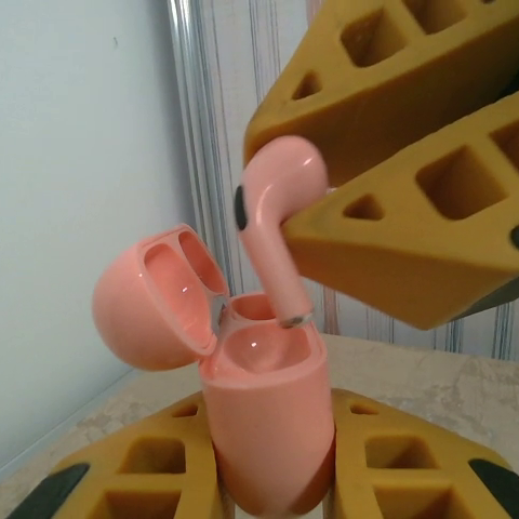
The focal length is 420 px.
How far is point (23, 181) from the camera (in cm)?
58.2
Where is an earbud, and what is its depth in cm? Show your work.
Pixel: (274, 200)
Opposite edges: (268, 295), (289, 136)
Span in the image = √((289 − 268)² + (295 − 136)²) = 160 px
Actual span ≈ 2.7 cm
Depth = focal length × actual span ÷ span in the image = 420 × 2.7 ÷ 160 = 7.1 cm
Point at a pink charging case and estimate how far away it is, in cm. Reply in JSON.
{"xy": [265, 454], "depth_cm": 6.2}
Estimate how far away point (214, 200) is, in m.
0.86
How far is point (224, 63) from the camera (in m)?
0.77
